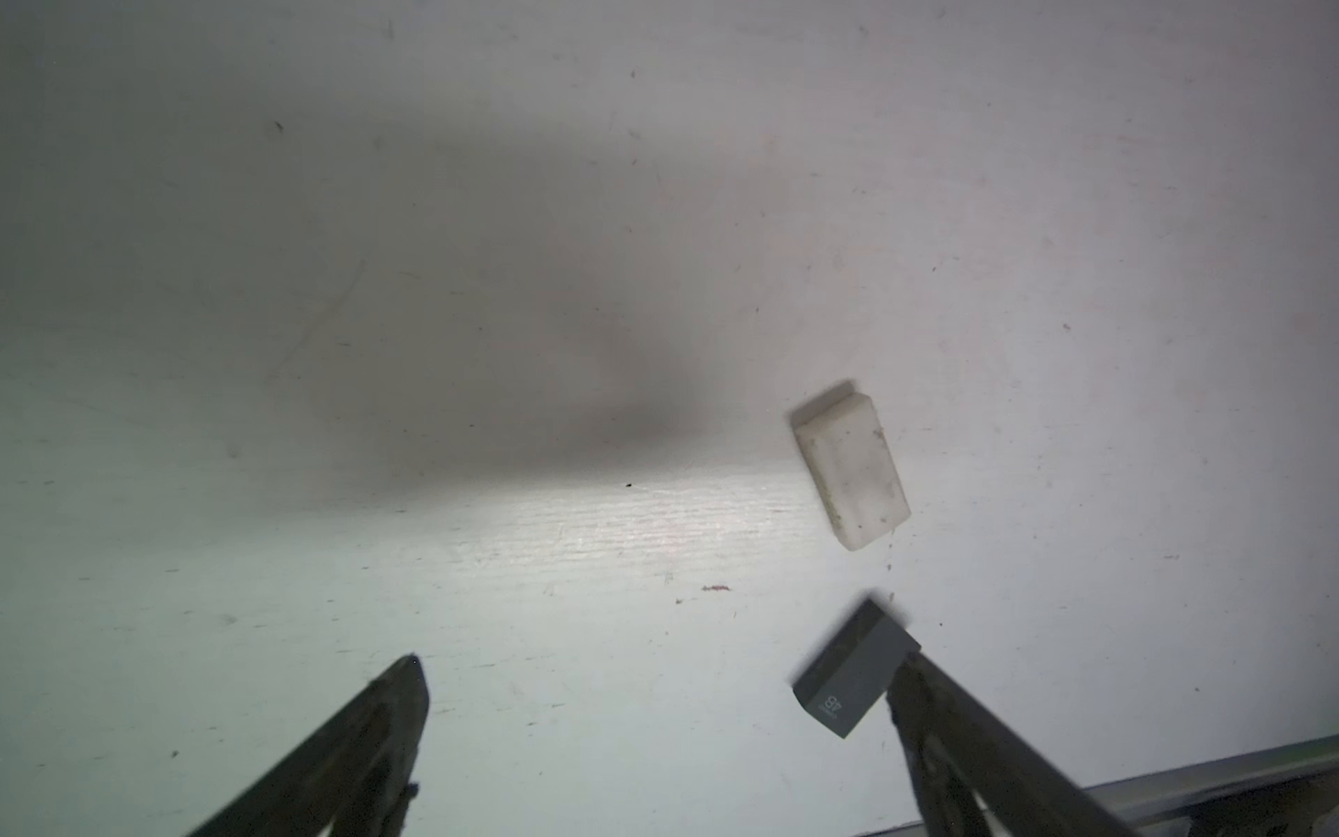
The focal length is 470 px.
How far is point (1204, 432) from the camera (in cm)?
18.8
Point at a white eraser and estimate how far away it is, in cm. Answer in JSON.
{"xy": [852, 464], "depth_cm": 15.0}
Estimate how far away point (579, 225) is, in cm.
12.9
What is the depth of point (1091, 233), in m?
0.159
